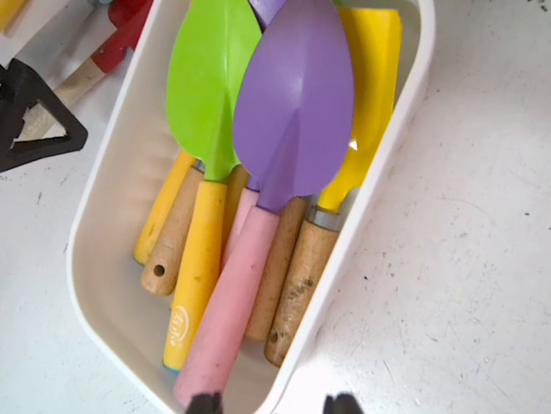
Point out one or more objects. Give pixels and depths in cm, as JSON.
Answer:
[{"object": "storage box", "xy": [418, 7], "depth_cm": 18.8}]

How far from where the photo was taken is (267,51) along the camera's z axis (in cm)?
23.0

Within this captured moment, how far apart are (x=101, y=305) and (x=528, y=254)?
0.246m

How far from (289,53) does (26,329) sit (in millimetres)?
336

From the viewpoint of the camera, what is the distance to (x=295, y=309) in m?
0.249

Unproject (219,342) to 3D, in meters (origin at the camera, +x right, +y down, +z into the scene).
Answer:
(-0.030, 0.067, 0.238)

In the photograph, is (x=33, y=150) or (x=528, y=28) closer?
(x=528, y=28)

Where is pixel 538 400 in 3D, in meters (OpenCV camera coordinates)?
(0.127, 0.086, 0.214)

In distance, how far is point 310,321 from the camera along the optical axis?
7.86 inches

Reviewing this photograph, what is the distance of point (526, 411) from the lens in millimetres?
216

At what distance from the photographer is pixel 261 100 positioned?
0.778 feet

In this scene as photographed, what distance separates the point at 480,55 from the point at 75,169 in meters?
0.323

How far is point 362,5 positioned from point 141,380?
9.33 inches

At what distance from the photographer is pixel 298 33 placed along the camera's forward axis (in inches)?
8.55

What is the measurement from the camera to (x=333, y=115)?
8.51 inches

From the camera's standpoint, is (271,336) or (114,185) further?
(114,185)

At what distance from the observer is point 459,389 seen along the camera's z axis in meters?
0.231

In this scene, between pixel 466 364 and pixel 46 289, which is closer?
pixel 466 364
